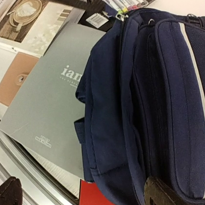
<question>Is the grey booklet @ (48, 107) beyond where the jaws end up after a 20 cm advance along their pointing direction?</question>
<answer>No</answer>
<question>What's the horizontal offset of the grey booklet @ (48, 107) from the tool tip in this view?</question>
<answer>0.055 m left</answer>
